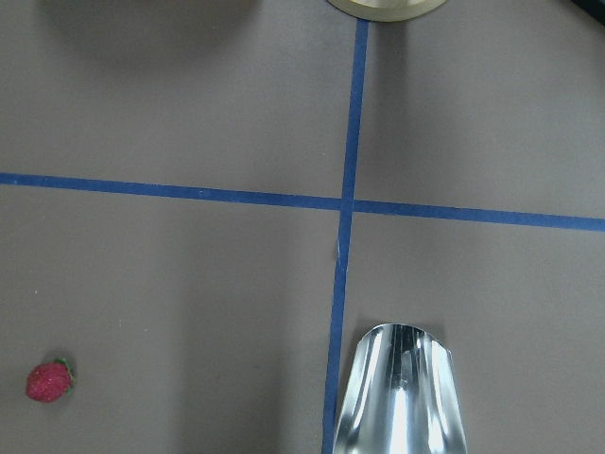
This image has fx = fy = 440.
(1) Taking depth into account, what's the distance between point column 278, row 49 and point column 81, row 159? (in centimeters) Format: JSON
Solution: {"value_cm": 19.2}
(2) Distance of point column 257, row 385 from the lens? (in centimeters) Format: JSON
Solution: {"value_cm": 35.5}
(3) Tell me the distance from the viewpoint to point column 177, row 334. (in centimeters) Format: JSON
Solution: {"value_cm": 36.2}
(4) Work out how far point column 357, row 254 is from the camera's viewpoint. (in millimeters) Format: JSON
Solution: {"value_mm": 356}
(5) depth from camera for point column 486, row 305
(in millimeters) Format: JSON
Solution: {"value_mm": 348}
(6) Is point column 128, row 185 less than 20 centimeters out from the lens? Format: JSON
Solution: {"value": false}
